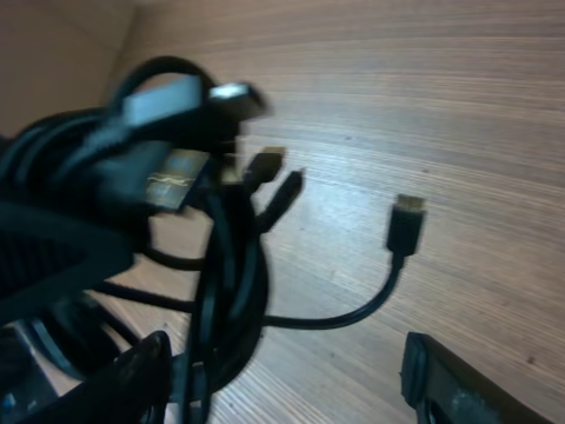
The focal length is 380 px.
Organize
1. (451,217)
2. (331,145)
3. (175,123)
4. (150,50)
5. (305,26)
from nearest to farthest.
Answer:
(175,123), (451,217), (331,145), (305,26), (150,50)

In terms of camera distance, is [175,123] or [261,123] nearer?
[175,123]

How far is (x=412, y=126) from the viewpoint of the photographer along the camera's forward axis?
399 millimetres

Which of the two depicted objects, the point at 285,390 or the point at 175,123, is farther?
the point at 285,390

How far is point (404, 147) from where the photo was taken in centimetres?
39.9

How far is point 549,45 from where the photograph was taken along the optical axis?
33.5 cm

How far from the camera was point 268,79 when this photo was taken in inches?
21.78

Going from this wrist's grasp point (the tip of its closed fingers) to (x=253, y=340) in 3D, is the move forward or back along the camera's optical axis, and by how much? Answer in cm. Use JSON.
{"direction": "forward", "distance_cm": 3.9}

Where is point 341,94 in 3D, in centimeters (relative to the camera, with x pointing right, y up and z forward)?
(7.3, 14.3, 46.5)

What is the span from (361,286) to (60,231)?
31.9 cm

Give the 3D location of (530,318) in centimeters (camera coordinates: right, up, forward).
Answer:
(19.9, -8.6, 29.8)

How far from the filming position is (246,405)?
446 mm

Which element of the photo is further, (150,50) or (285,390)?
(150,50)

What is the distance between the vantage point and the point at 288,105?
0.516 m

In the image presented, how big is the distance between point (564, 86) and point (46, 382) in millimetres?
2431

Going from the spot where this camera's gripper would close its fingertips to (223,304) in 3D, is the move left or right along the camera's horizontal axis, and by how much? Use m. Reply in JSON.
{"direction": "left", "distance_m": 0.022}

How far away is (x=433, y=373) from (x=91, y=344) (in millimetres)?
126

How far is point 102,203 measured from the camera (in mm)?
126

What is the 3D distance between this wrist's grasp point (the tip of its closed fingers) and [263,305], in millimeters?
38

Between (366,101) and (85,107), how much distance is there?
0.695 meters

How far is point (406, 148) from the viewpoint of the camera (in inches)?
15.64

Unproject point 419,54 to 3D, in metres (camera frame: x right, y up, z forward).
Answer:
(0.151, 0.172, 0.413)

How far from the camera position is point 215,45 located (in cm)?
65.5

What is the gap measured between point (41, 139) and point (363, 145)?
0.354 metres

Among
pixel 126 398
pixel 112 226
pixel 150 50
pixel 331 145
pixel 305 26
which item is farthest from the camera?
pixel 150 50

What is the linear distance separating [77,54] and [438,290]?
2.810 feet

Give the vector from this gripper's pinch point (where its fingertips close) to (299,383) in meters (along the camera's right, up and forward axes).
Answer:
(0.016, -0.150, 0.316)
